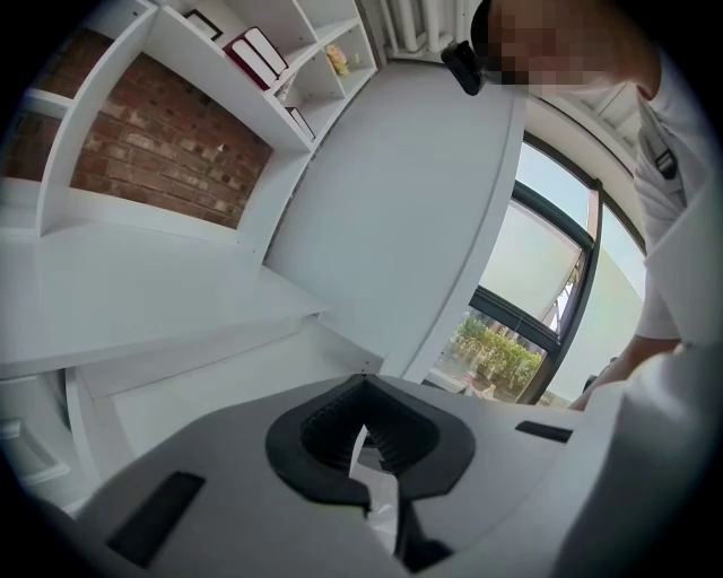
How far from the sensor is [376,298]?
2.761ft

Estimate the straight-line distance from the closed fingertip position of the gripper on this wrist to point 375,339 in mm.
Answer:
774

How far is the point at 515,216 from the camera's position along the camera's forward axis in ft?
3.077

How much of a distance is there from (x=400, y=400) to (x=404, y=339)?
794 mm

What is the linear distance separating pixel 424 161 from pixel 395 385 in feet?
3.375

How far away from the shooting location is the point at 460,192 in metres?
0.717

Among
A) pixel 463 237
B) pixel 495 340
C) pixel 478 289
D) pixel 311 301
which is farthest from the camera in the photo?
pixel 495 340

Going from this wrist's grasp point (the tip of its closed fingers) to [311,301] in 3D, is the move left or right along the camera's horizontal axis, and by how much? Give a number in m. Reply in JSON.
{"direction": "left", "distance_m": 0.172}

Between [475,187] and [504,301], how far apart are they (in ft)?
2.372

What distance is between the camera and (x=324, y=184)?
2.933 ft

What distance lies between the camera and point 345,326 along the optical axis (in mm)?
890

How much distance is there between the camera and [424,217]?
0.767m

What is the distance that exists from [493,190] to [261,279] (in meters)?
1.112

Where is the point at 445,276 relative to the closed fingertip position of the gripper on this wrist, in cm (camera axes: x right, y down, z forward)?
(38.6, -11.7, 64.8)

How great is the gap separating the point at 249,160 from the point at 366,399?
3.240 feet

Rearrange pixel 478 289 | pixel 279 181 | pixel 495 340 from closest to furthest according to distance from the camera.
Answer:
1. pixel 279 181
2. pixel 478 289
3. pixel 495 340

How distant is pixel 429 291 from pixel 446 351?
2.418ft

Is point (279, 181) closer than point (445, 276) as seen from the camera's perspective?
Yes

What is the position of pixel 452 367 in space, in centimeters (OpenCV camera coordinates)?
(72.5, 62.8, 121.1)

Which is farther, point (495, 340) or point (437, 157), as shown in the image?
point (495, 340)

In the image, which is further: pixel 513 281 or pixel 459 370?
pixel 459 370

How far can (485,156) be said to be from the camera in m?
0.666

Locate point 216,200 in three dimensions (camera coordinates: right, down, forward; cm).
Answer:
(-64.1, -39.4, 56.6)

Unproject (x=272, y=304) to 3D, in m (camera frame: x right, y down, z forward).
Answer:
(-0.221, 0.037, 0.396)

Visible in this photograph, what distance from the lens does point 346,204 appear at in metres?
0.862

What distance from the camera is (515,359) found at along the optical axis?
1.077m

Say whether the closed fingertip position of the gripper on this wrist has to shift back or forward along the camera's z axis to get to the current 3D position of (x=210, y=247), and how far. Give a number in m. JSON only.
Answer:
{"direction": "forward", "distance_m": 0.402}
